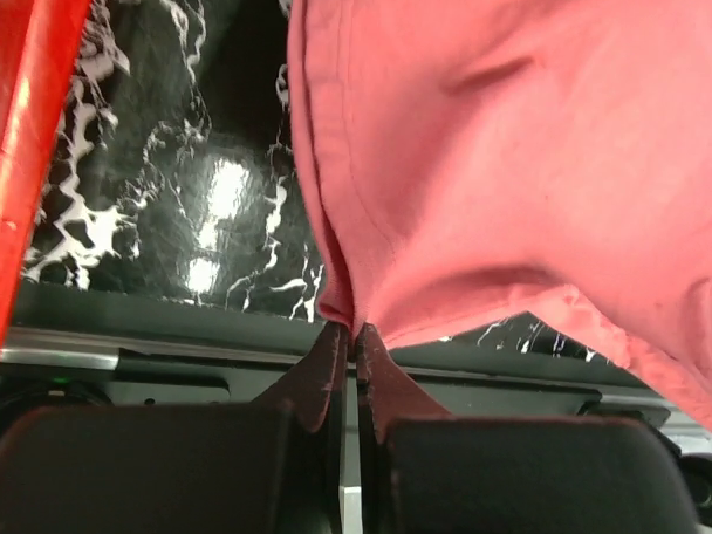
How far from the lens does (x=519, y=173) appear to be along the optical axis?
0.318 metres

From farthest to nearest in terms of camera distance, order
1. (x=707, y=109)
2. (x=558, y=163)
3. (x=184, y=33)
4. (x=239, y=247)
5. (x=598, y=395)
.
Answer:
1. (x=598, y=395)
2. (x=707, y=109)
3. (x=558, y=163)
4. (x=239, y=247)
5. (x=184, y=33)

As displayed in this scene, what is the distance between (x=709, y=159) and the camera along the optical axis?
396mm

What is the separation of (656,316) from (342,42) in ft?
1.298

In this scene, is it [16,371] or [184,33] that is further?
[16,371]

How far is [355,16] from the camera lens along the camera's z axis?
0.232 meters

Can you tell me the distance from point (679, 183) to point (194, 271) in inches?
16.00

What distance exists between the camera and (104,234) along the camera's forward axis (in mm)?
241

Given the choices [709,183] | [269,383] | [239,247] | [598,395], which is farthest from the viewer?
[598,395]

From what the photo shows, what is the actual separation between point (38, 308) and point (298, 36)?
199 millimetres

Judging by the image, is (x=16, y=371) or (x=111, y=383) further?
(x=111, y=383)

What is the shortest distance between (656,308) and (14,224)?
498mm

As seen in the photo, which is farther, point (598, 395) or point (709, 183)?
point (598, 395)

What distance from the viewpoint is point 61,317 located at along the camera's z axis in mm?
255

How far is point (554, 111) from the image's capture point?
1.012ft

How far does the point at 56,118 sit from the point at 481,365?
37.4cm

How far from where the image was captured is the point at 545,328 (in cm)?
42.9

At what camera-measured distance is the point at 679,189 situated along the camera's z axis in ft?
1.307

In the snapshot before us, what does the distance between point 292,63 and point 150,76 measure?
6.7cm

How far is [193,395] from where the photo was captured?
303mm

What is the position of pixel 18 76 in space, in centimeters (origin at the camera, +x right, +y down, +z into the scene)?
(-10.3, -5.8, 14.0)

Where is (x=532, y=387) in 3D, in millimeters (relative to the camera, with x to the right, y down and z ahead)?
(183, 124, 467)

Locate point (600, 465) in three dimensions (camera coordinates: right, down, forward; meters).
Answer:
(0.017, 0.014, 0.031)
